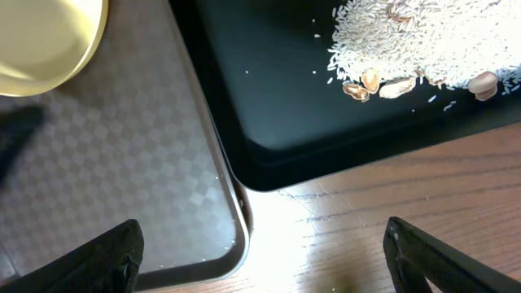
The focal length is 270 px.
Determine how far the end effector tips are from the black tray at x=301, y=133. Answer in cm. Around 14.9 centimetres, I'd say.
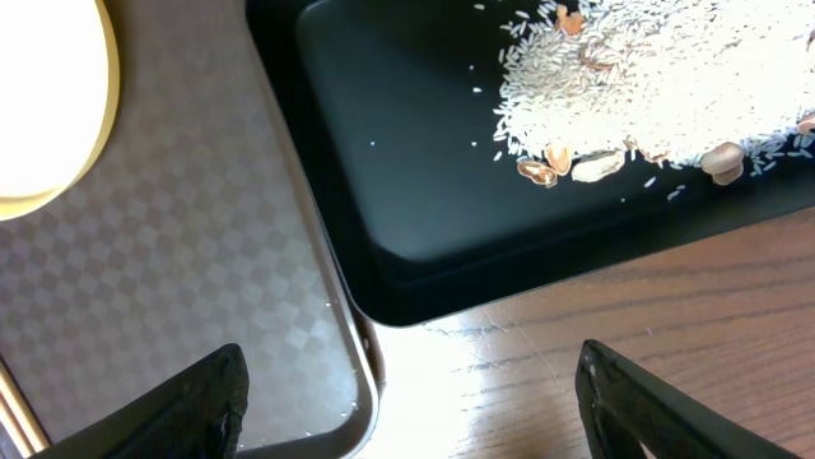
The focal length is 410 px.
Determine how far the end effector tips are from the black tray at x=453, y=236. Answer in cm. Around 14.9 centimetres, I'd say.
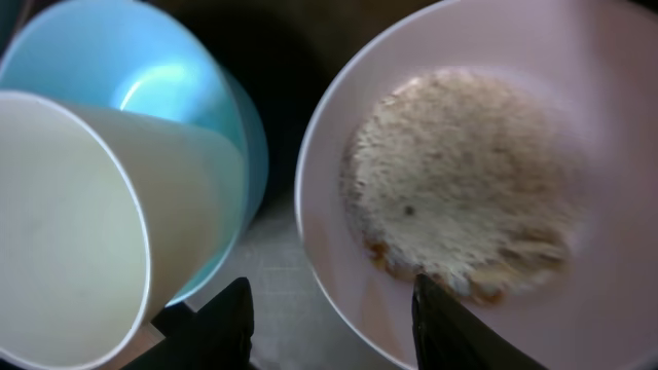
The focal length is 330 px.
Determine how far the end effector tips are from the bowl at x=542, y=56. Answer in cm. Around 12.0 centimetres, I'd say.
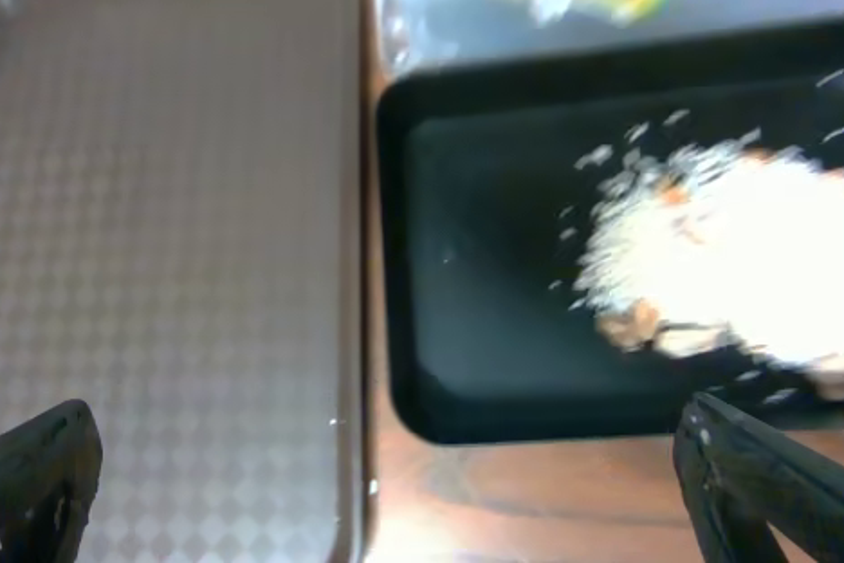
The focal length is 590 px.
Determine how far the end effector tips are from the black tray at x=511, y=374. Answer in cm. Around 21.1 centimetres, I'd say.
